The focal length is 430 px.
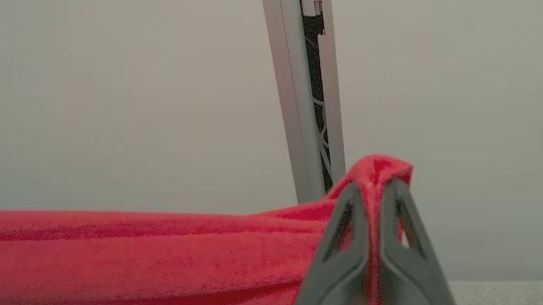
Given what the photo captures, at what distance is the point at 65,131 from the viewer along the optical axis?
52.8 cm

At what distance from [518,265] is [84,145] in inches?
20.16

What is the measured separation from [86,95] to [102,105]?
19 mm

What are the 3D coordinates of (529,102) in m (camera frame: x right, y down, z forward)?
(0.242, -0.048, 0.372)

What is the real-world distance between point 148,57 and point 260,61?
11.0 cm

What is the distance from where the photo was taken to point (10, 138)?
0.55m

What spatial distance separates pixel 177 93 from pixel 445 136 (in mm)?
276

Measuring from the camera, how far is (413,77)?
0.40 m

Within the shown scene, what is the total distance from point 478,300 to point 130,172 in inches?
15.92

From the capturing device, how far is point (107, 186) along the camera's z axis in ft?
1.79

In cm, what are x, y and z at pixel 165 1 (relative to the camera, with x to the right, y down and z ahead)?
(-9.7, -14.3, 44.0)

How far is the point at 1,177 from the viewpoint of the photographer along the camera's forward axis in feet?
1.92

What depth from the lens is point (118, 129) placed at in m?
0.51

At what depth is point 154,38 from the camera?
457 mm

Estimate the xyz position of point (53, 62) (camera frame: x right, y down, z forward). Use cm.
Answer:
(-21.8, -9.2, 49.9)

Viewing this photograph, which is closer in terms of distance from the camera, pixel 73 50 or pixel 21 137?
pixel 73 50

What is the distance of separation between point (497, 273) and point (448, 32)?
29.4cm

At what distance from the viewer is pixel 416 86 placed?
40.3 cm

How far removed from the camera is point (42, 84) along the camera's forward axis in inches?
20.19
